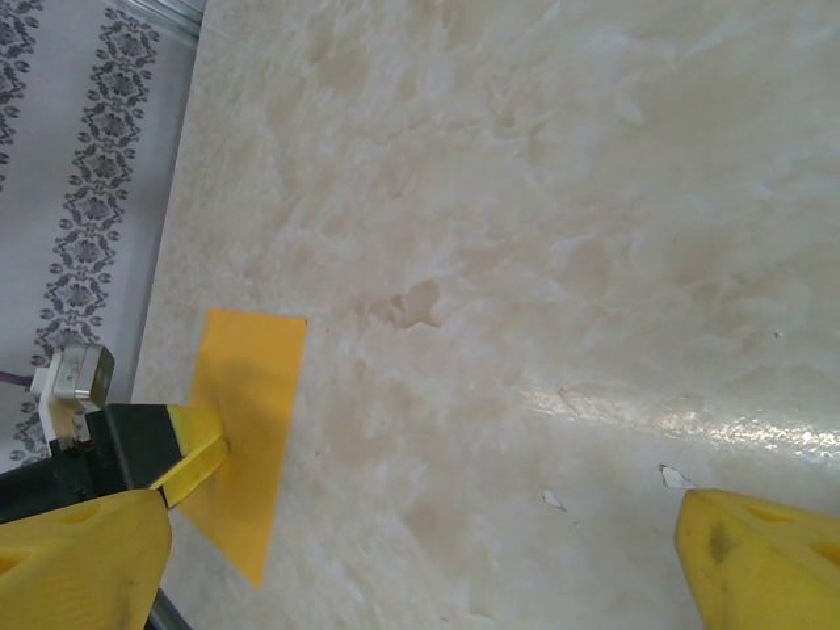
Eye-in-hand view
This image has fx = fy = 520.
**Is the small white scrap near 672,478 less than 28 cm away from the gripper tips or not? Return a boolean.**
True

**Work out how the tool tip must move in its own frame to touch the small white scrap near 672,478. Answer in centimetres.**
right 8.9, down 5.7, forward 7.1

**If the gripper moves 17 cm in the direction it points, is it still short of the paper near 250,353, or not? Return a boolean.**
True

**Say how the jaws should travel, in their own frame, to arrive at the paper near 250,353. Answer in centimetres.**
left 14.3, down 14.3, forward 31.3

